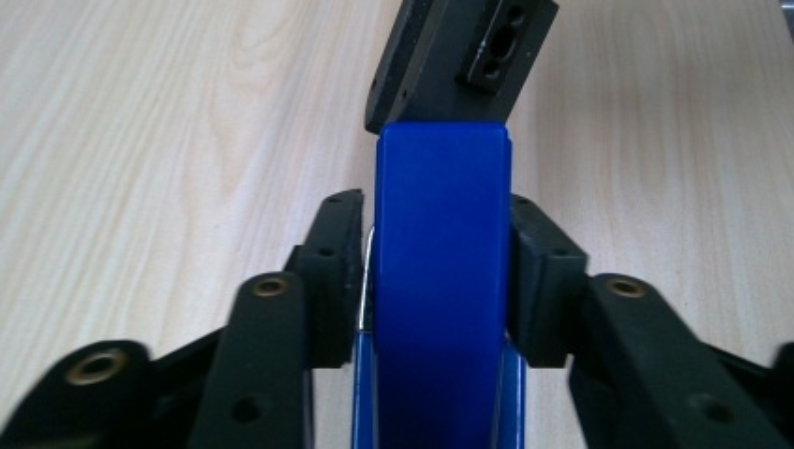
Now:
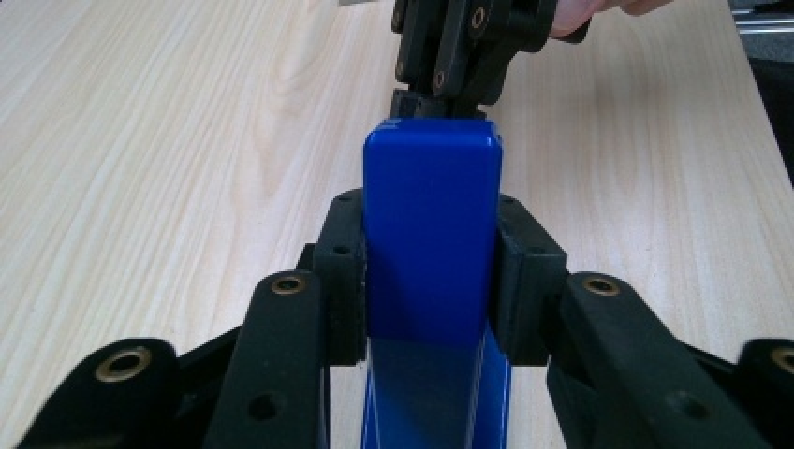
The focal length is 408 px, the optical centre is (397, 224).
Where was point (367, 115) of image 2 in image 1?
[348, 94]
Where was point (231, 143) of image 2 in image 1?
[182, 124]
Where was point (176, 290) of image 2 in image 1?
[114, 309]
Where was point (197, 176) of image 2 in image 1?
[141, 165]
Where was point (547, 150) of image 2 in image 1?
[561, 146]
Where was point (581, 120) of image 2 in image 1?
[600, 111]
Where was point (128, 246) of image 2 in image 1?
[54, 250]
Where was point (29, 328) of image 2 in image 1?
out of view
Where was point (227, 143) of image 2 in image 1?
[177, 124]
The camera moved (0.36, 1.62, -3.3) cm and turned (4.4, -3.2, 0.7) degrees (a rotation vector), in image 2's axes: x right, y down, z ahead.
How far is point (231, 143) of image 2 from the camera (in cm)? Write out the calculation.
Match in image 1: (182, 124)
Lens distortion: small
With the camera's turn undone = (182, 124) rotated by (-4.4, 3.2, -0.7) degrees = (212, 161)
Disparity in x = 212 - 231 = -19 px
Pixels from centre = 212 - 397 = -185 px
Depth = (focal length × move right - pixels from centre × move ahead) / disparity = (408 × 0.36 - (-185) × (-3.3)) / (-19) = (146.88 - 610.5) / (-19) = -463.62 / (-19) = 24.4 cm
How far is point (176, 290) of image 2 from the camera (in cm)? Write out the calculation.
Match in image 1: (114, 309)
Lens distortion: small
With the camera's turn undone = (114, 309) rotated by (-4.4, 3.2, -0.7) degrees = (143, 342)
Disparity in y = 342 - 290 = 52 px
Pixels from centre = 342 - 224 = 118 px
Depth = (focal length × move down - pixels from centre × move ahead) / disparity = (408 × 1.62 - 118 × (-3.3)) / 52 = (660.96 - (-389.4)) / 52 = 1050.36 / 52 = 20.2 cm
